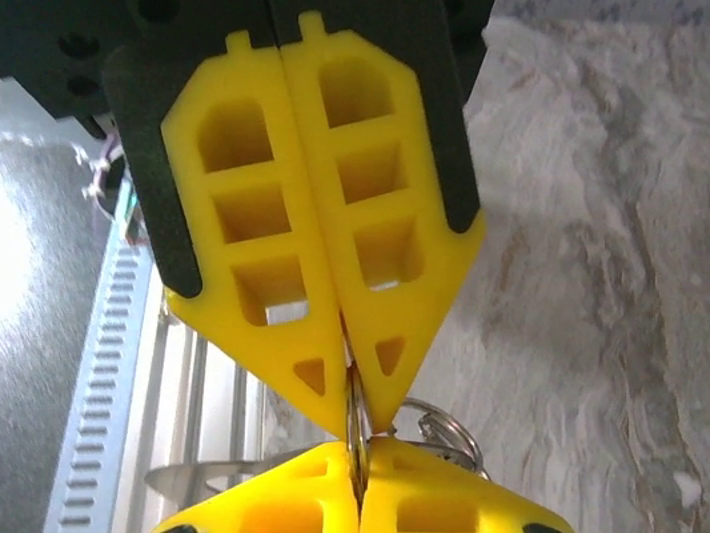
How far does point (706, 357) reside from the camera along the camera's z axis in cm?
40.6

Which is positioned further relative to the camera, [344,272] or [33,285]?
[33,285]

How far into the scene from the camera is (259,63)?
0.250 ft

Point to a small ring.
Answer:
[445,427]

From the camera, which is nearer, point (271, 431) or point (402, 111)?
point (402, 111)

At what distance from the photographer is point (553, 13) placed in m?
0.68

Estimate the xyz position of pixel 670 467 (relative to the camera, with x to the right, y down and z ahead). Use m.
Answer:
(0.221, 0.141, 0.360)

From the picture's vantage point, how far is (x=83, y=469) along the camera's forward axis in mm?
331

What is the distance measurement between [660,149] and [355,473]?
1.840 feet

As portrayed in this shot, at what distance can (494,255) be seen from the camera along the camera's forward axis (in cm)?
44.1

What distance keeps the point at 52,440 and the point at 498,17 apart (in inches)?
24.37

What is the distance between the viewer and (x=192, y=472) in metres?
0.34

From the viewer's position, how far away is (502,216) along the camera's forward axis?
46.3cm

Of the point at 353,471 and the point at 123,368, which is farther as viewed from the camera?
the point at 123,368

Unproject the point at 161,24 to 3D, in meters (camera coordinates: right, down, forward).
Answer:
(-0.029, -0.036, 0.078)

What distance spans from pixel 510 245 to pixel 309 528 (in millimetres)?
404

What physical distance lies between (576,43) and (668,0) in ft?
0.61

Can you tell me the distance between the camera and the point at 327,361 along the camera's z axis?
80mm
